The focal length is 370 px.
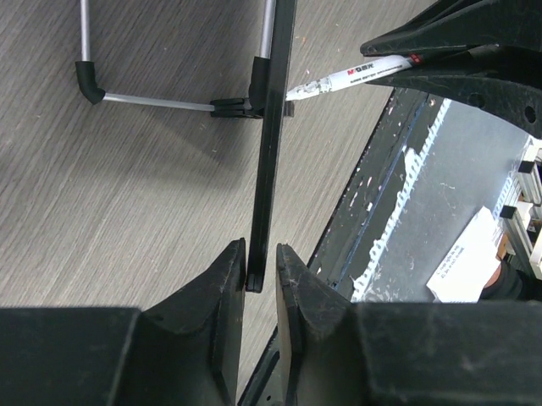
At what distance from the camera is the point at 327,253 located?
1.426ft

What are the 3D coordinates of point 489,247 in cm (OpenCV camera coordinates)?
(46.6, 9.5, 78.0)

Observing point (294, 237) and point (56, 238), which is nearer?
point (56, 238)

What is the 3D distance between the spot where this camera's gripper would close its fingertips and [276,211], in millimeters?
218

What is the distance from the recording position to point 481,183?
69.8 centimetres

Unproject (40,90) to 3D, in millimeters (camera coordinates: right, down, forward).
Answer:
(-140, -68, 218)

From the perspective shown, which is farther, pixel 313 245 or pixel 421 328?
pixel 313 245

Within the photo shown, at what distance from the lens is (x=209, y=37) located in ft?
0.92

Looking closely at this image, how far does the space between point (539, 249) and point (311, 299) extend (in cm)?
113.1

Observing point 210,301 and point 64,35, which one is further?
point 64,35

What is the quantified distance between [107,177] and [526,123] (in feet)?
0.81

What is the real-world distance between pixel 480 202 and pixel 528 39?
64.8 centimetres

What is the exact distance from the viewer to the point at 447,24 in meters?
0.18

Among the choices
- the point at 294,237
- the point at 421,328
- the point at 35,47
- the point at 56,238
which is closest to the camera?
the point at 421,328

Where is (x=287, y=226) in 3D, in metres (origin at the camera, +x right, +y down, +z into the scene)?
(0.017, 0.024, 0.381)

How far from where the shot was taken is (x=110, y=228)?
26.2 centimetres

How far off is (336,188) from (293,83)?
133 mm

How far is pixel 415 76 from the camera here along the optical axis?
206 mm

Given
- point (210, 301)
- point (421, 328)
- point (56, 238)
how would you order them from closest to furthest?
point (421, 328) < point (210, 301) < point (56, 238)

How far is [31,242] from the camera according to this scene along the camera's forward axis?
0.758 ft

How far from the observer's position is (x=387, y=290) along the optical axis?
1.782 ft

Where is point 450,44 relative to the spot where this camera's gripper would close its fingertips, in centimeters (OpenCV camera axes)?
(9.4, -9.8, 3.3)

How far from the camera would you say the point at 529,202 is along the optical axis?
892 mm

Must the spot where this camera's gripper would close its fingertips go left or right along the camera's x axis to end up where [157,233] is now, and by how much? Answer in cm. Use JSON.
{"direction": "left", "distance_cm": 8.5}

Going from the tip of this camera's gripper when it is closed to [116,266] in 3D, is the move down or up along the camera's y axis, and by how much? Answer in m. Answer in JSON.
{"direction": "down", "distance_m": 0.029}

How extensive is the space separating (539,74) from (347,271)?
0.34m

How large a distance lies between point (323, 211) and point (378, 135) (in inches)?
4.90
